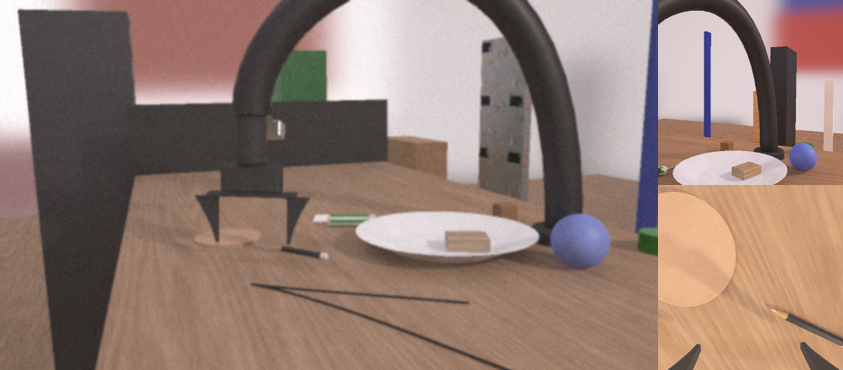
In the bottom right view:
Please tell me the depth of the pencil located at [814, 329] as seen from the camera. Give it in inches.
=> The depth is 6.2in.
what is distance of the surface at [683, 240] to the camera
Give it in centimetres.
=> The surface at [683, 240] sits about 14.3cm away.
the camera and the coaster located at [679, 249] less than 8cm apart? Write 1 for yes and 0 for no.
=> 0
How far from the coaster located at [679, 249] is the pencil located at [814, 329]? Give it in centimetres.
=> It's about 14.9cm.
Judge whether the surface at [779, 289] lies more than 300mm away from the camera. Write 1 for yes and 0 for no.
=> 0
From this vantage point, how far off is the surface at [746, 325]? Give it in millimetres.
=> 166mm or so.
